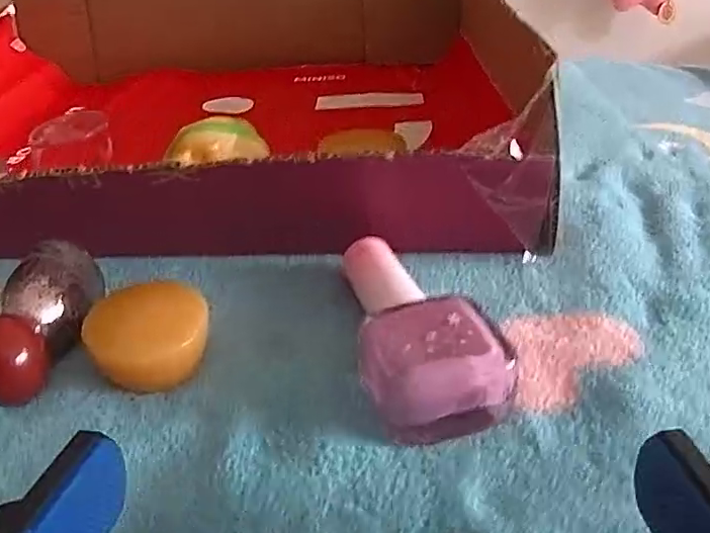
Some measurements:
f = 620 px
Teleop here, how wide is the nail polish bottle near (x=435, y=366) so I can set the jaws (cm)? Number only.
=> 3.5
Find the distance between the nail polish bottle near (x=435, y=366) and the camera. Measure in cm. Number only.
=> 14.4
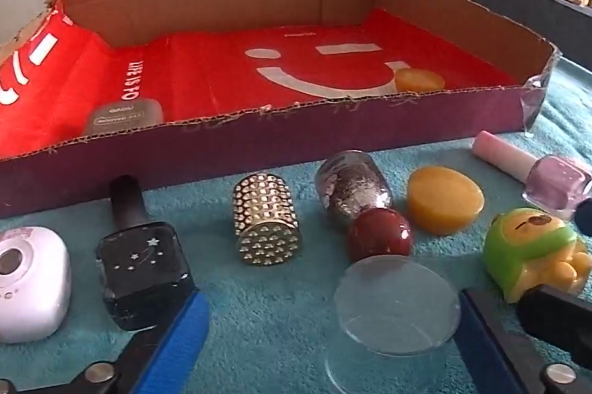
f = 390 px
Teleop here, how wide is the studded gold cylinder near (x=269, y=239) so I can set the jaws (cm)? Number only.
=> 2.3
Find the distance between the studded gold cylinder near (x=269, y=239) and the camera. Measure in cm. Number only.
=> 14.8
